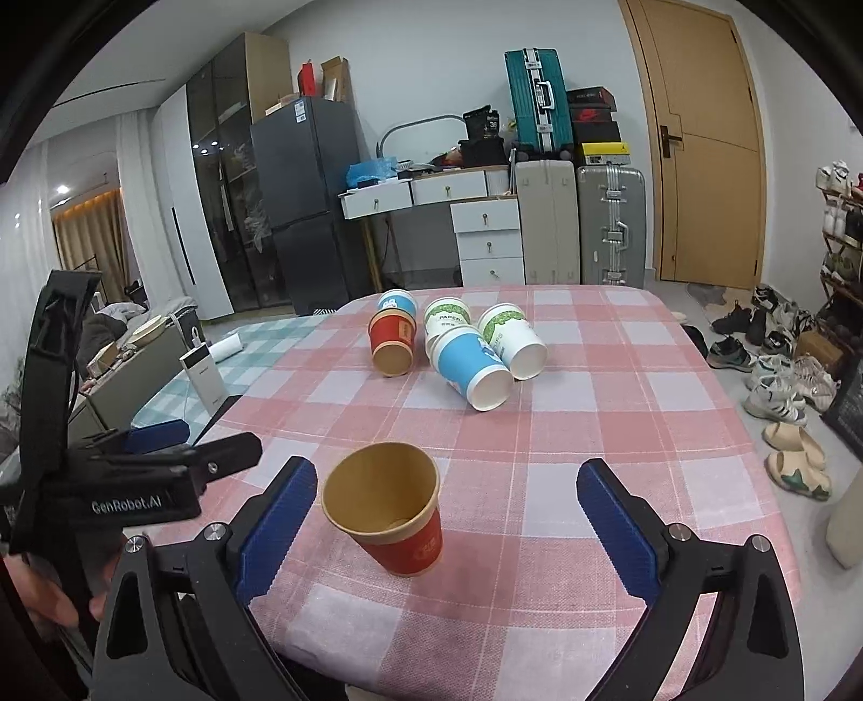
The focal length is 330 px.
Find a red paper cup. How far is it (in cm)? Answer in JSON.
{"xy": [391, 327], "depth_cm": 44.7}
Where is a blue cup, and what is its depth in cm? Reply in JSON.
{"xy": [463, 356], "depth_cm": 35.5}
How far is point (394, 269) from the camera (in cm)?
231.2
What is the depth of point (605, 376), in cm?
37.5
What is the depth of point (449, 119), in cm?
162.0
